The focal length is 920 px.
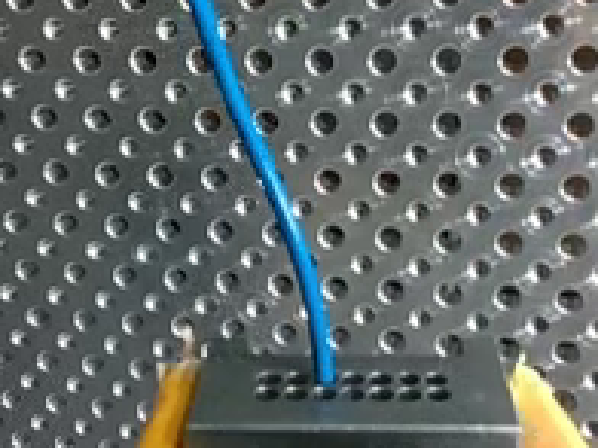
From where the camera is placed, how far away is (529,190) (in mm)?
291

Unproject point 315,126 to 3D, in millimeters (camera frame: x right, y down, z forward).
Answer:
(6, -32, 302)

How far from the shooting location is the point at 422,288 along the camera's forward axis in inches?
12.36

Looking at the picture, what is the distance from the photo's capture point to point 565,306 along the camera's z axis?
30.5 centimetres

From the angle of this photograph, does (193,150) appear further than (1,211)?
No

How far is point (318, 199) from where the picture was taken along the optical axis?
0.311m

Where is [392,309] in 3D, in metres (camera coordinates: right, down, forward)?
(0.033, 0.030, 0.320)

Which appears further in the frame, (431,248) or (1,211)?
(1,211)

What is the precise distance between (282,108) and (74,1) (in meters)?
0.077

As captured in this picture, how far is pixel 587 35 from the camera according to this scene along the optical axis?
0.268 m

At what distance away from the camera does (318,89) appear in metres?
0.296

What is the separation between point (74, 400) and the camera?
0.374 m

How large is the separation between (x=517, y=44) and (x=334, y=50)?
5.6 centimetres

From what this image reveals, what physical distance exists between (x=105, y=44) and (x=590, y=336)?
18.9 centimetres

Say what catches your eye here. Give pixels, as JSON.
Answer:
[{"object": "connector", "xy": [352, 422]}, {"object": "blue cable", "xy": [254, 141]}]

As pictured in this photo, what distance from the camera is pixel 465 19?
0.275m

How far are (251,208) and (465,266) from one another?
0.077 meters

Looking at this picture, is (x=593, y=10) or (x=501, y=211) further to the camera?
(x=501, y=211)
